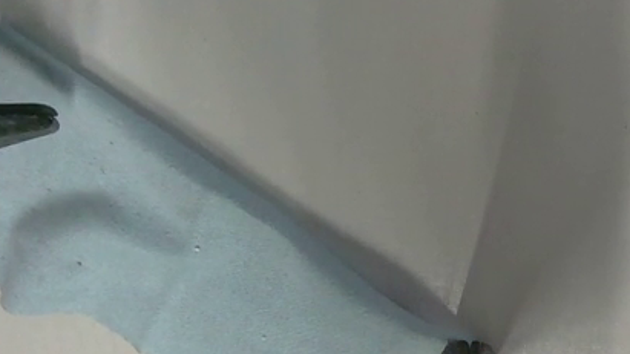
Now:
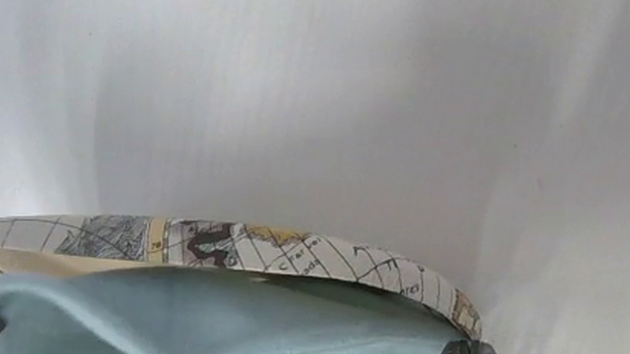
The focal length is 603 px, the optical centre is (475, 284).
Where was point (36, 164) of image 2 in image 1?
out of view
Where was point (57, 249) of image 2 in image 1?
out of view
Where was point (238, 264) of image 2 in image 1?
out of view
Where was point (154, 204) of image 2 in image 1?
out of view
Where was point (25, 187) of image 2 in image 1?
out of view
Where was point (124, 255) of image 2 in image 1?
out of view
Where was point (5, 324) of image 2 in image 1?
out of view
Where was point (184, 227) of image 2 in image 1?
out of view
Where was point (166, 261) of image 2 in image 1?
out of view
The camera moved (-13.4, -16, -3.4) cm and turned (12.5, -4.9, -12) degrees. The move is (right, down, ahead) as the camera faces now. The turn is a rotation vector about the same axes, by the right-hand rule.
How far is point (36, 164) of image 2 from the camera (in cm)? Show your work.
In image 1: out of view, so can't triangulate
Depth ≈ 22.8 cm
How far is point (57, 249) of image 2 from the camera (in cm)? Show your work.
In image 1: out of view, so can't triangulate
Depth ≈ 15.4 cm
